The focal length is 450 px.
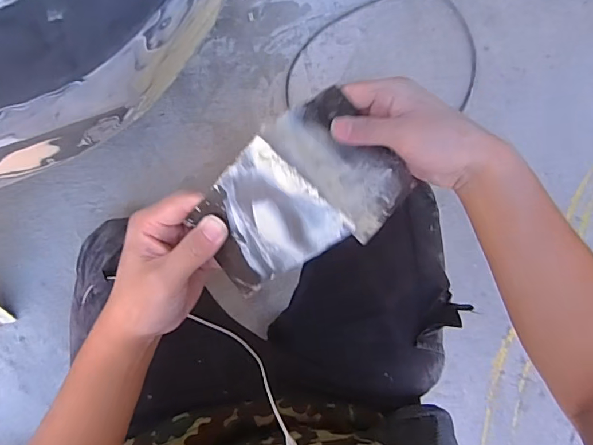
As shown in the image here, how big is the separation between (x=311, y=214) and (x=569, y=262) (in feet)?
0.740

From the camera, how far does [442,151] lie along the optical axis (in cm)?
36.3

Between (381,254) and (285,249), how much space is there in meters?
0.309

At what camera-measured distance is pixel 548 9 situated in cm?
93.1

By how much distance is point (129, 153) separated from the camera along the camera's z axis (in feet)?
2.615

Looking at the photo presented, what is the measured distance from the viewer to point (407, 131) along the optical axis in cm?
36.4

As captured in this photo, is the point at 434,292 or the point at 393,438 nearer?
the point at 393,438

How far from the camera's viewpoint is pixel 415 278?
585 mm

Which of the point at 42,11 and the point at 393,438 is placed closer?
the point at 42,11

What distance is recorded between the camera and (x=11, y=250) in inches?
29.86

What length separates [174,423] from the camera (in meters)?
0.465

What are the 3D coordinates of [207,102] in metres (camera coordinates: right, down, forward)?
(-0.163, -0.219, 0.822)

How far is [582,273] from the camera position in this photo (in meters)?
0.364

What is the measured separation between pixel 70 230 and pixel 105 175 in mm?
115

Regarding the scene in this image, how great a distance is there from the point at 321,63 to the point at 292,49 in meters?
0.061

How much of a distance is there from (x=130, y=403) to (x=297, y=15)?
0.740m

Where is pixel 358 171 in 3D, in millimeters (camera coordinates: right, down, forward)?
(53, -44, 396)

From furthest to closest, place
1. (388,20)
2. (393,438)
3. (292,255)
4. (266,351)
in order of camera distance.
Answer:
(388,20)
(266,351)
(393,438)
(292,255)

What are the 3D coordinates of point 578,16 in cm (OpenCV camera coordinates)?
(55.2, -40.5, 94.0)

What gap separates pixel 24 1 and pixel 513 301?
432mm

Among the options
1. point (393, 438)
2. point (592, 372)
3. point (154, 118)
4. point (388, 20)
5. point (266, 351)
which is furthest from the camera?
point (388, 20)

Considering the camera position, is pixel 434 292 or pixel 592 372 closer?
pixel 592 372

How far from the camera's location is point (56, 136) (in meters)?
0.512
